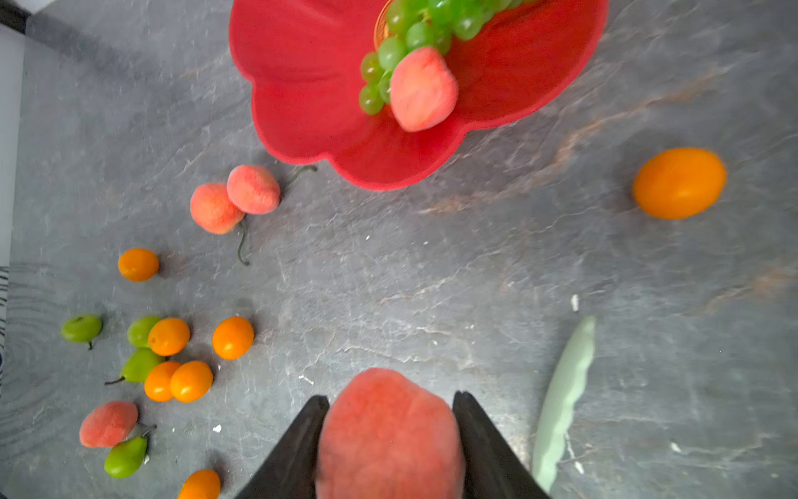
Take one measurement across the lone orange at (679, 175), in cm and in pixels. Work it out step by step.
True size ~ 3.2 cm
Opposite edges: (679, 148), (679, 218)
Size in pixels = 218 - 148 = 70 px
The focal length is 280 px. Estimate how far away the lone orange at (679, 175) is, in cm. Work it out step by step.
Depth = focal length * true size / size in pixels = 280 * 3.2 / 70 = 12.8 cm
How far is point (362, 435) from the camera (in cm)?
7.1
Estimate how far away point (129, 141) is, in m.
0.341
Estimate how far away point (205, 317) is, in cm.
28.0
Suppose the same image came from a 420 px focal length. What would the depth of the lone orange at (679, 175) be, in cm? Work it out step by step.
Depth = focal length * true size / size in pixels = 420 * 3.2 / 70 = 19.2 cm
